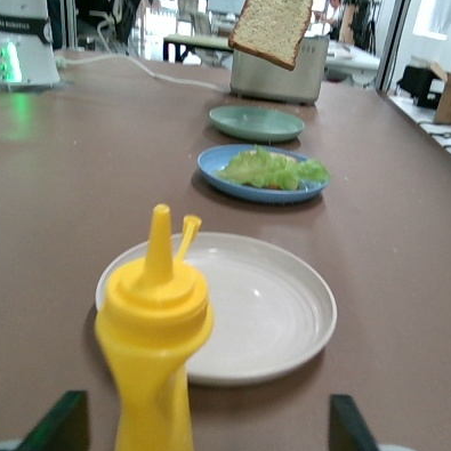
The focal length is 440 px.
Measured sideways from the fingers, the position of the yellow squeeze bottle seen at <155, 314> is 0.019 m left.
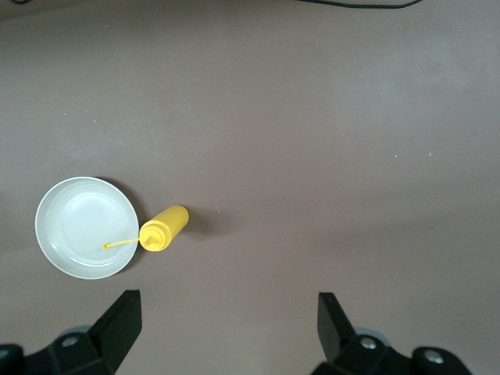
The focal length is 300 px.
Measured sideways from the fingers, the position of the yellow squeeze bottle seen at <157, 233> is 0.124 m left.
